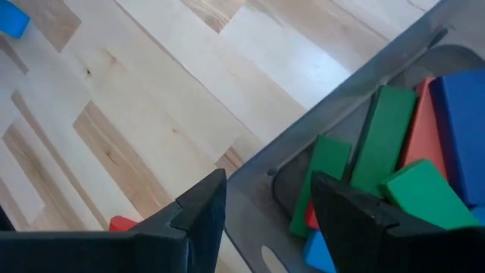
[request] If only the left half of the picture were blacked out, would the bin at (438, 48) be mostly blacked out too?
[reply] No
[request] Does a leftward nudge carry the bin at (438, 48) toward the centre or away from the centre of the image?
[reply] Toward the centre
